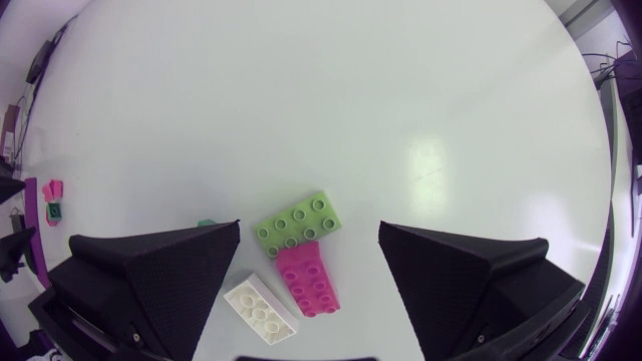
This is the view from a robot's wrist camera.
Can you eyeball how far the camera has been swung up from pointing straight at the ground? 3°.
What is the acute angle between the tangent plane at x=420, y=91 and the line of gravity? 90°.
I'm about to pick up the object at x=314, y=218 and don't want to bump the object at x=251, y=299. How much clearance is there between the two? 2.2 cm.
